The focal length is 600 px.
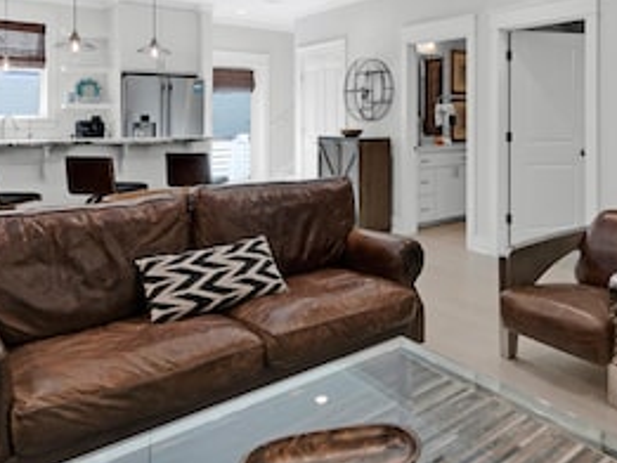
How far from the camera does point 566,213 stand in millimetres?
5412

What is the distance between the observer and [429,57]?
6.61 meters

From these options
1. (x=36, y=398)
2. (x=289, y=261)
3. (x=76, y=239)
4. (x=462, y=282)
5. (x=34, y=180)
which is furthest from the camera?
(x=34, y=180)

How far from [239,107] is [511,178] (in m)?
4.94

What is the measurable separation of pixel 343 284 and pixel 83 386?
1.22 meters

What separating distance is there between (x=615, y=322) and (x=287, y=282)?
1.56 meters

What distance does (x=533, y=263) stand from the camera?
3081 millimetres

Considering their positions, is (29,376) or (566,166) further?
(566,166)

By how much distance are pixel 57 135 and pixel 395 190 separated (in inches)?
161

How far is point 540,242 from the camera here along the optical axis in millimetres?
3081

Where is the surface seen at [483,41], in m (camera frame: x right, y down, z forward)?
(1.63, -1.75, 5.15)

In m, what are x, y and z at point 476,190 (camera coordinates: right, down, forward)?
(1.63, -0.41, 5.50)

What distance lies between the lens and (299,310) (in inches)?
104

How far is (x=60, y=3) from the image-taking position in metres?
7.49

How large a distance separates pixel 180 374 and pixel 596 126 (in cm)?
347

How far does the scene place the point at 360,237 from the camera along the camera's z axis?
328 centimetres

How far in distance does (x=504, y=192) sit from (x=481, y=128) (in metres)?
0.64

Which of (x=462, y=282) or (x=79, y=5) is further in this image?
(x=79, y=5)

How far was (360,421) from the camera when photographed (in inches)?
74.5

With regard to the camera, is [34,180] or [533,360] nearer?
[533,360]

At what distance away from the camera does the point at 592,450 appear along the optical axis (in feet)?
5.20

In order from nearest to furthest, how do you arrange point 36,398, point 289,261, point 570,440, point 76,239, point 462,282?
point 570,440 → point 36,398 → point 76,239 → point 289,261 → point 462,282

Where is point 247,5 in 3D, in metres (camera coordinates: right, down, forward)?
(-0.72, -2.92, 7.62)
